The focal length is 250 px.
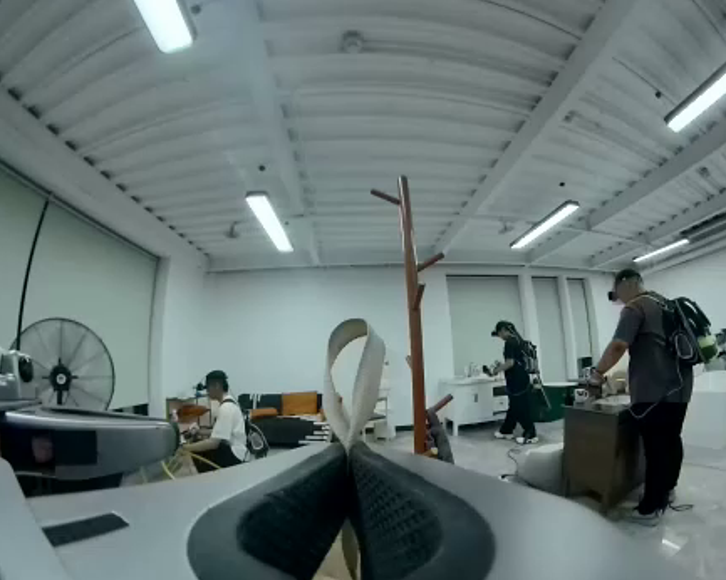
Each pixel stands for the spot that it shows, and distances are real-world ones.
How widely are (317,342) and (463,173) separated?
3.402 meters

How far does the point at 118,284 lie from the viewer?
8.462 ft

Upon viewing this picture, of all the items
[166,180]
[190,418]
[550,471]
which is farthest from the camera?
[190,418]

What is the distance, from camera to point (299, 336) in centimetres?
438.8

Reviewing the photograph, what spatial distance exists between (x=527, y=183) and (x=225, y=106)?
326.9cm

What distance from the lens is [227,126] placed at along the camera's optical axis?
1.905 meters

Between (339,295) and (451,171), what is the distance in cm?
279.7

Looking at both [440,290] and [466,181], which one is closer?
[466,181]

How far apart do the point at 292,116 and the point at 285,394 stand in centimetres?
389.6

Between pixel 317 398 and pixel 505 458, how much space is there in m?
2.933

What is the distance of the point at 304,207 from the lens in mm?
2997

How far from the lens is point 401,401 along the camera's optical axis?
416.0 cm

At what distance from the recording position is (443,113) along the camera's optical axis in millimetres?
1953

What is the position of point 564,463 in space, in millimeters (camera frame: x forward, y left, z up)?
(1503, -1694, -1365)

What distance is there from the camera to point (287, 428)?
10.819 ft

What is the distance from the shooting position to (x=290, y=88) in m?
1.656

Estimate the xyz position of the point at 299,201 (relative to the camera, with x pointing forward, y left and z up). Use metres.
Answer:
(2.792, 0.709, 1.007)

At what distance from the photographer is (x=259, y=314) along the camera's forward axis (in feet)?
14.603

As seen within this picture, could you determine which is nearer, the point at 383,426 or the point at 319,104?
the point at 319,104

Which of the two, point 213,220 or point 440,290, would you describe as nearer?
point 213,220

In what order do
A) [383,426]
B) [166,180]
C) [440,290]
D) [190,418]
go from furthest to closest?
1. [440,290]
2. [383,426]
3. [190,418]
4. [166,180]

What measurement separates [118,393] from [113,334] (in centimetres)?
78.6

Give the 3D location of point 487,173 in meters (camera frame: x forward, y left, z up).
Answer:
(2.682, -1.406, 1.345)
